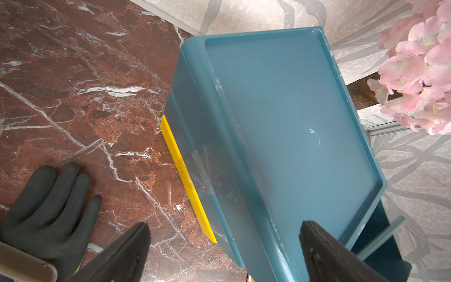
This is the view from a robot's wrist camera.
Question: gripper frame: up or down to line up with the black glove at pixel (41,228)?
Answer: down

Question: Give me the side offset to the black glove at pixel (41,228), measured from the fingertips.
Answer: left by 0.230 m

